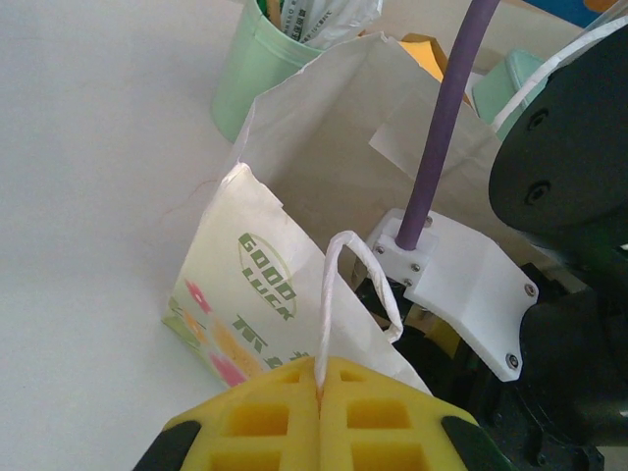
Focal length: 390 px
Estimate how far pixel [452, 423] lies from pixel [271, 14] in the physical scene. Round it. Tell me briefly.
About 36 cm apart.

What's the straight distance from pixel [481, 169] over to pixel [187, 457]? Round it. Tell me briefly.
Straight line: 21 cm.

What is the Euclidean distance between pixel [436, 169] and pixel [453, 299]? Round it. Tell me briefly.
approx 5 cm

Is pixel [453, 299] farther from the camera than pixel [601, 146], or is it the other way around? Answer in a sentence.
I'd go with pixel [453, 299].

Pixel [452, 423] — depth? Round it. Answer in a sentence.
The depth is 6 cm.

Can you tell how far pixel [481, 169] is from the camera? Round it. Answer in a sentence.
The depth is 22 cm.

Distance of pixel [187, 457] from the lens? Round it. Answer in a sentence.
It's 5 cm away.

